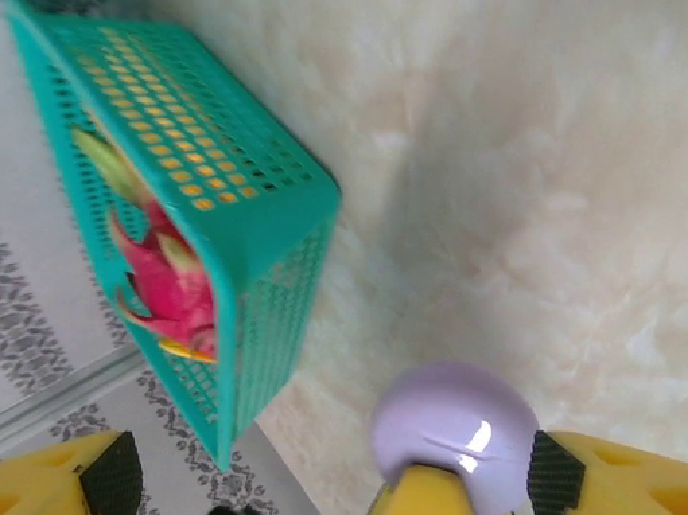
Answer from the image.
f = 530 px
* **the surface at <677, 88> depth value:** 15.7 cm.
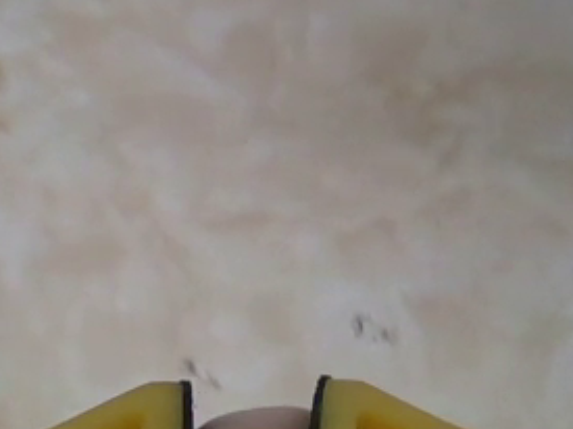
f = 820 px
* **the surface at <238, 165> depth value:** 25.4 cm.
